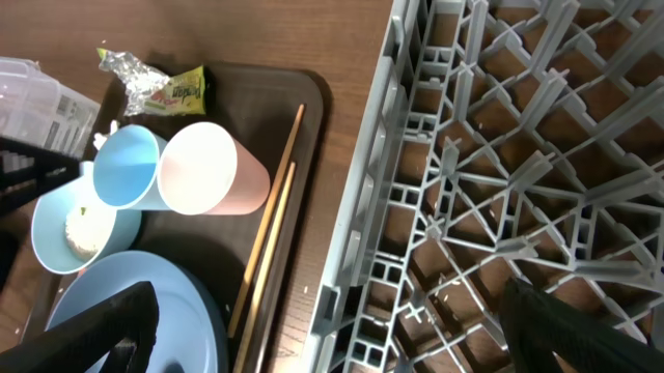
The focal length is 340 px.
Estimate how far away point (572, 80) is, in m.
0.277
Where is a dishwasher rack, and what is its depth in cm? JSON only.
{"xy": [533, 213], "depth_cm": 25.7}
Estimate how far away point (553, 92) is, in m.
0.213
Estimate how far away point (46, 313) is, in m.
0.393
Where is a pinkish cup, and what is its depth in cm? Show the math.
Location: (213, 179)
Opposite edges: (158, 168), (265, 168)
Size in pixels = 265 − 158 = 107 px
Actual size ≈ 9.1 cm
Depth = focal length × actual size ÷ size in pixels = 340 × 9.1 ÷ 107 = 28.9 cm
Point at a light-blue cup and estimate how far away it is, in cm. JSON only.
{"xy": [132, 149], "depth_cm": 31.7}
